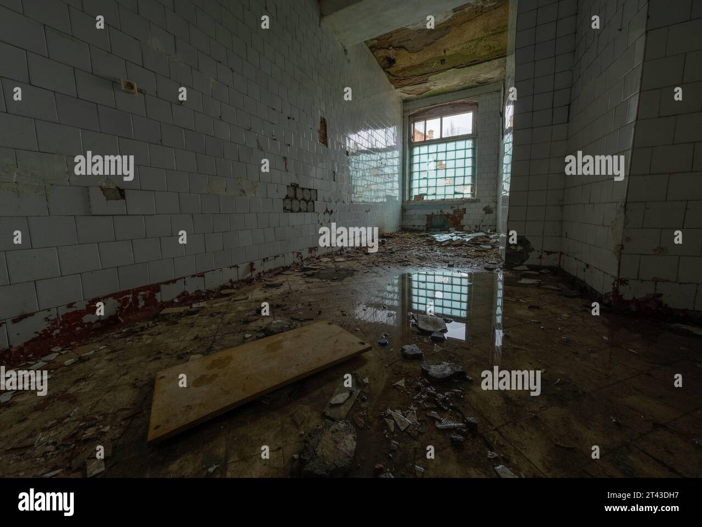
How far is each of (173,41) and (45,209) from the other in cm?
188

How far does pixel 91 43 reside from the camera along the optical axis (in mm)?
1986

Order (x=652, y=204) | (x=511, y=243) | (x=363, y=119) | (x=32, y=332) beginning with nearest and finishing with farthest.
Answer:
(x=32, y=332), (x=652, y=204), (x=511, y=243), (x=363, y=119)

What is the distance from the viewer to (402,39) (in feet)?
21.1

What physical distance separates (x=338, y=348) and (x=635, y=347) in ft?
6.06

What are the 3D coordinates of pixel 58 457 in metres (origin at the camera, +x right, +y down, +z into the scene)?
(-1.08, 0.72, 1.01)

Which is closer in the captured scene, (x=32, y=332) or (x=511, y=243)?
(x=32, y=332)

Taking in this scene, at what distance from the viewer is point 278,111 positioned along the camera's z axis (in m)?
3.78

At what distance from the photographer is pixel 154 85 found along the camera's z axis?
2386mm

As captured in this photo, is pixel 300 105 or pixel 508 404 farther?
pixel 300 105

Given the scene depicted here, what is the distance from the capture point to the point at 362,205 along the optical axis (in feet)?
21.5

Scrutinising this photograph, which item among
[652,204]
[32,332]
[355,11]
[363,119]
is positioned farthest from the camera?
[363,119]

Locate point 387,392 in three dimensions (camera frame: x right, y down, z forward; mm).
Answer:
(176, 620, 1327)

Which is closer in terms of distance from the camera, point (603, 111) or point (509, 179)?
point (603, 111)

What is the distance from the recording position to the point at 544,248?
12.2 feet

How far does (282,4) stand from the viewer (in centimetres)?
380

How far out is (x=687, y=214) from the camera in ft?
6.76

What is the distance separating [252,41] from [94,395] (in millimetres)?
3908

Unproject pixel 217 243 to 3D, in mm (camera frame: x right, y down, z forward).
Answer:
(-1475, -214, 3038)

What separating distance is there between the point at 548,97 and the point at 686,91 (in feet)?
5.77

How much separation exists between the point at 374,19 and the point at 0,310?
626cm

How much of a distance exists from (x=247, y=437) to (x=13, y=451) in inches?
34.9

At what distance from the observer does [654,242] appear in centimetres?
217
